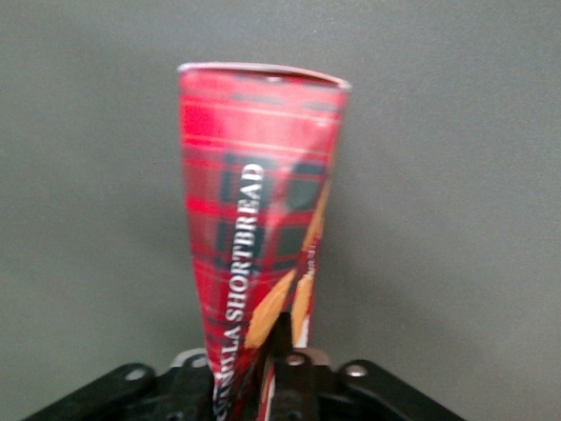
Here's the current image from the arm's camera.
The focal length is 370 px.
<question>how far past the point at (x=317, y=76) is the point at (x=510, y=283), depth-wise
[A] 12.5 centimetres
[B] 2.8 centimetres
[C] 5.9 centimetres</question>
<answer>[B]</answer>
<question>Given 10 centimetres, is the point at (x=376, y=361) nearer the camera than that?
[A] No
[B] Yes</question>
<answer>[A]</answer>
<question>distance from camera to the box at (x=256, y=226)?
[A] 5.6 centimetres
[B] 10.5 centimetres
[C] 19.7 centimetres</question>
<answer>[B]</answer>
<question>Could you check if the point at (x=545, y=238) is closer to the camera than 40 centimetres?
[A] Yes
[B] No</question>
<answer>[A]</answer>
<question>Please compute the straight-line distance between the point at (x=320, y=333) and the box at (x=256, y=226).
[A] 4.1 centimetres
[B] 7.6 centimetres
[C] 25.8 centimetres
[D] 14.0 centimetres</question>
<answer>[D]</answer>
